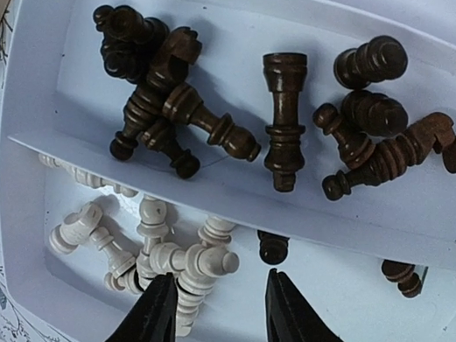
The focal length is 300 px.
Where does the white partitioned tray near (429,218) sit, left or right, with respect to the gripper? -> right
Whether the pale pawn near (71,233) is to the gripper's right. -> nope
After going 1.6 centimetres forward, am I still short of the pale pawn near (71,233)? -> yep
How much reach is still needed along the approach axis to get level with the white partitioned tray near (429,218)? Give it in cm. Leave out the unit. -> 2.2
